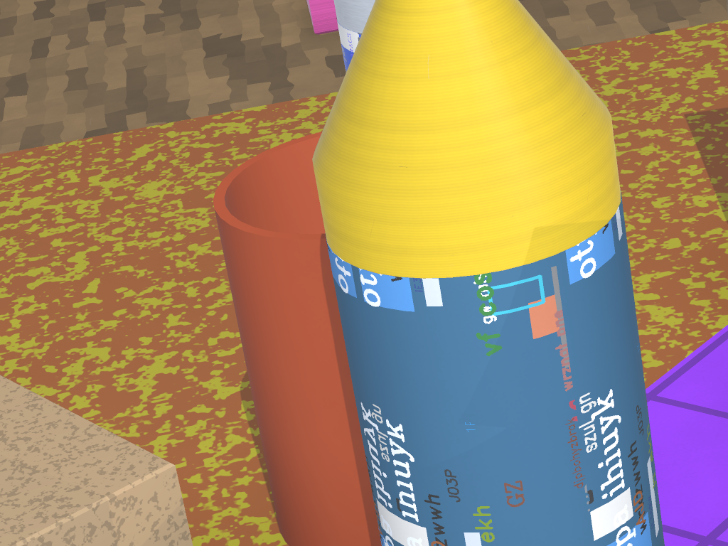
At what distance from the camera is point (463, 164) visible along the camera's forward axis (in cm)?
51.3

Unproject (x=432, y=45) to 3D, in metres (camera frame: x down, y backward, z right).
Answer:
(-0.049, -0.516, 0.015)

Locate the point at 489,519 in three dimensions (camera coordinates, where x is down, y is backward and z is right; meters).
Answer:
(0.057, -0.546, 0.029)

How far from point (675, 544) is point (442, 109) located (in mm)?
162

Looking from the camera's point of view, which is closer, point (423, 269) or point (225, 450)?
point (423, 269)

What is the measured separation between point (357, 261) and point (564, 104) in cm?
5.8

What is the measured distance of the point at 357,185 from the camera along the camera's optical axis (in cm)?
52.3

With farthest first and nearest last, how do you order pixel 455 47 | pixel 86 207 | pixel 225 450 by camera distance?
pixel 86 207 → pixel 225 450 → pixel 455 47

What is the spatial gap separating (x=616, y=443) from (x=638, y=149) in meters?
0.325

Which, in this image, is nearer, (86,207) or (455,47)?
(455,47)

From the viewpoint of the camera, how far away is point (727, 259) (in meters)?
0.767

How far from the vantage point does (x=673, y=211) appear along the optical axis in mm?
807

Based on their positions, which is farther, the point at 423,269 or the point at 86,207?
the point at 86,207

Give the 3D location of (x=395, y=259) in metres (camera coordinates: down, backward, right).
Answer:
(-0.003, -0.524, 0.007)

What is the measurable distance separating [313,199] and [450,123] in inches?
5.78

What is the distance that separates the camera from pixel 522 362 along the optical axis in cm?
53.0

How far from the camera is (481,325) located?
525 mm

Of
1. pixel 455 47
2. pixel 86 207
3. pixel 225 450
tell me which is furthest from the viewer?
pixel 86 207

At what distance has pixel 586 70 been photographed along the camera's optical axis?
37.08 inches

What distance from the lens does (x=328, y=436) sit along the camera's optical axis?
0.614 metres

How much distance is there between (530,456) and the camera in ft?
1.769

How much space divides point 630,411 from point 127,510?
0.453ft

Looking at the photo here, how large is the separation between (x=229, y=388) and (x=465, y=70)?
24.8cm
